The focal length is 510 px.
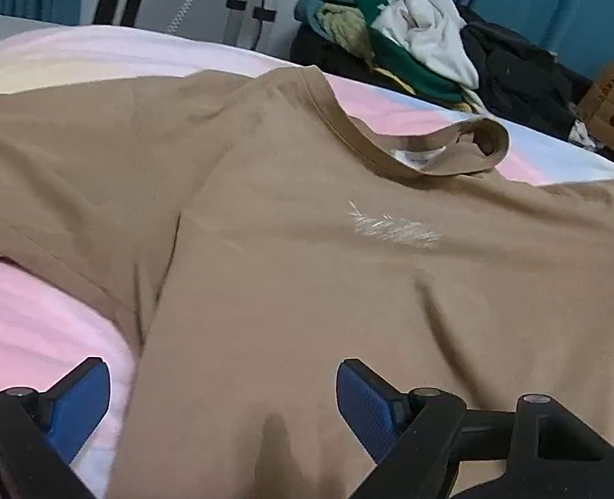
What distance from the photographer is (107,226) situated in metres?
0.252

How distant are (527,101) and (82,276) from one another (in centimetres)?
134.9

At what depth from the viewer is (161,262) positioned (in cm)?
25.4

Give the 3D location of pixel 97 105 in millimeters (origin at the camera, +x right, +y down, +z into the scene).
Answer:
(-155, -109, 347)

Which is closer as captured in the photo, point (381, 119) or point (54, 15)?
point (381, 119)

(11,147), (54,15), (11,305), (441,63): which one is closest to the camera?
(11,305)

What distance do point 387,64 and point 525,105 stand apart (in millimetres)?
403

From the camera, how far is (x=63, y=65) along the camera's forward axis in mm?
431

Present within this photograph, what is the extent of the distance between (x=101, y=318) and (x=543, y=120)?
137.0 cm

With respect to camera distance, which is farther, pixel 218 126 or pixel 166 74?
pixel 166 74

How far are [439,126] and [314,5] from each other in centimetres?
104.1

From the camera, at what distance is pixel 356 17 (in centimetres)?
137.3

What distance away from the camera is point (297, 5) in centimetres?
144.2

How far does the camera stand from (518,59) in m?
1.276

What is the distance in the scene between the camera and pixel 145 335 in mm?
220

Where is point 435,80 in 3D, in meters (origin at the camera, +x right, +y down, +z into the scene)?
(0.345, -0.430, 1.238)

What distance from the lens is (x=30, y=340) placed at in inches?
7.98

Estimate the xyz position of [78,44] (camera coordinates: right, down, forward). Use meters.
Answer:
(-0.236, -0.221, 0.467)

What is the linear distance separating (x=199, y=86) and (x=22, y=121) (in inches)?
6.22

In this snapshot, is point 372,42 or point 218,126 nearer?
point 218,126

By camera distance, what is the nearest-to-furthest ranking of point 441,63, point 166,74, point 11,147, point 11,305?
point 11,305 < point 11,147 < point 166,74 < point 441,63

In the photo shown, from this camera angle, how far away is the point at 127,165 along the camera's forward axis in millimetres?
306

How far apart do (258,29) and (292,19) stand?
1.814 feet
